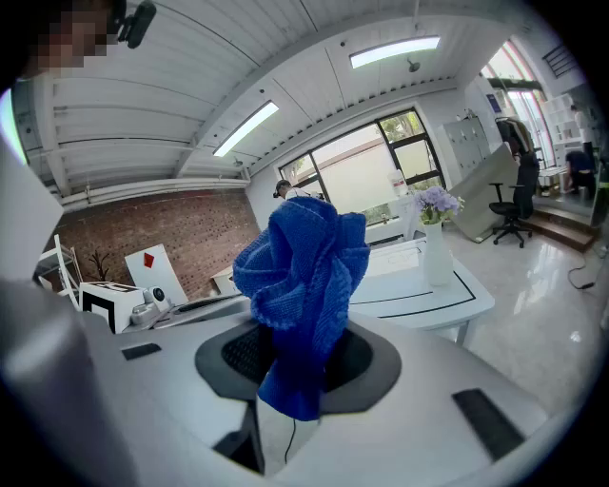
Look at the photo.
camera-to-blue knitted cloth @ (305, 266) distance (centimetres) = 8
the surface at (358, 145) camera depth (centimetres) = 276
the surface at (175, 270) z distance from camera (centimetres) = 205
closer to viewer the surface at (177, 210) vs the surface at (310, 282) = surface at (310, 282)
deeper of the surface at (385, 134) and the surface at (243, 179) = surface at (243, 179)
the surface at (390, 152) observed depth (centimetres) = 250
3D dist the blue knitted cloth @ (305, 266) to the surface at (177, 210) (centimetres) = 331
